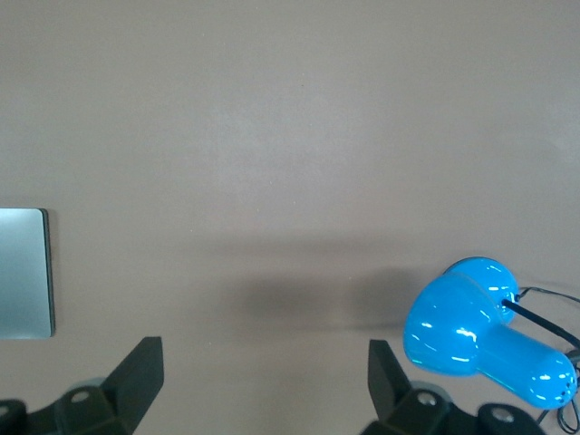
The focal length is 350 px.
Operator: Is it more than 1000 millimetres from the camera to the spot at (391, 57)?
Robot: no
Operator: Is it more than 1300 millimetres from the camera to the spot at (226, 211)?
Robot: no
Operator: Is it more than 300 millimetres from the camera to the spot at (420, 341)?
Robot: yes
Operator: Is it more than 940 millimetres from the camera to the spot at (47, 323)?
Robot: no
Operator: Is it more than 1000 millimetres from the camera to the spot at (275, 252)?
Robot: no
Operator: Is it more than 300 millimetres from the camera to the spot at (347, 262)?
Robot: yes
